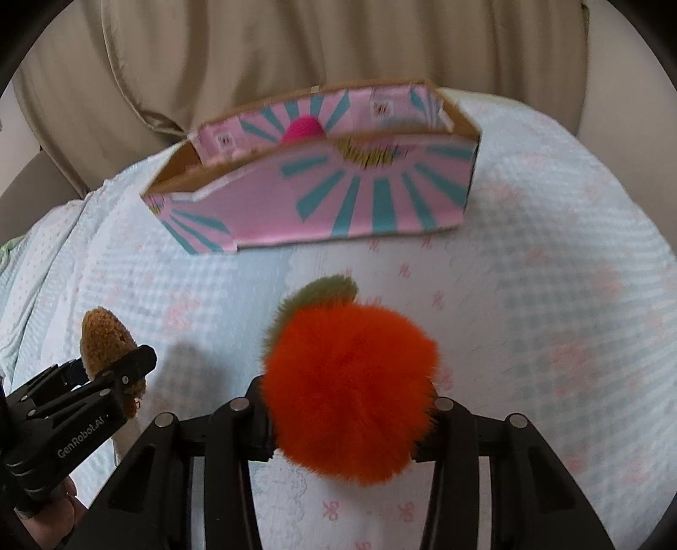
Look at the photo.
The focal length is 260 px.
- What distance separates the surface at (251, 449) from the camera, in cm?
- 6.5cm
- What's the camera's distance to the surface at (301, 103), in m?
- 0.270m
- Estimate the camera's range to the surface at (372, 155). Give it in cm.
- 17.1cm
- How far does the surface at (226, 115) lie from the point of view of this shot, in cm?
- 28.0cm
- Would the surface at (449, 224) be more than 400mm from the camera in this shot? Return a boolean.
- False
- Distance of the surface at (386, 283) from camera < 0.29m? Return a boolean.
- True
